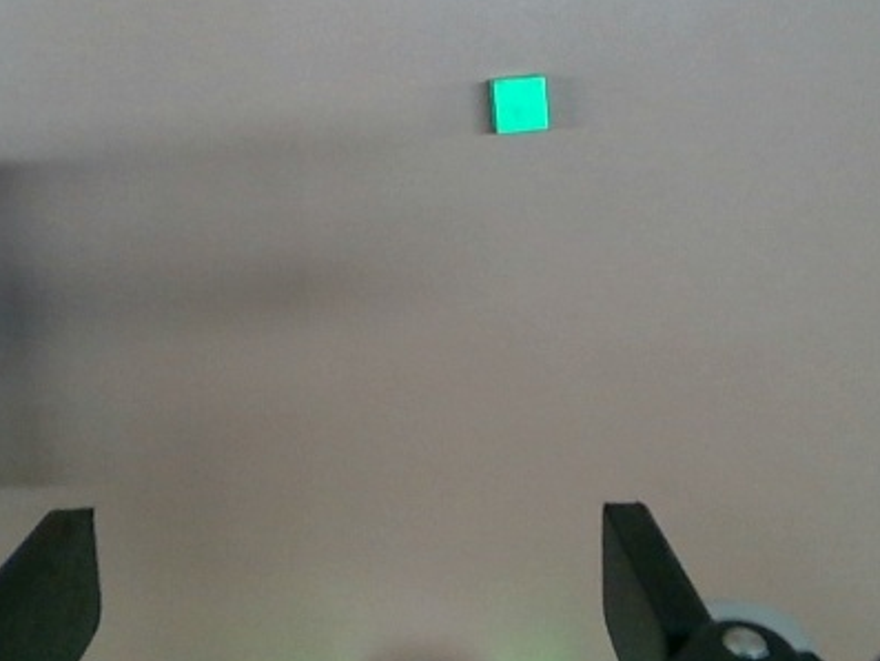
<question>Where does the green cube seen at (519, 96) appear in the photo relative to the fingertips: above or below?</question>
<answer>Above.</answer>
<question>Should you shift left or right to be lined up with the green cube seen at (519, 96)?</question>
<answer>Right.</answer>
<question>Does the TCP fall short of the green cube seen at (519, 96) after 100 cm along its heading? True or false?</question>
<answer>False.</answer>
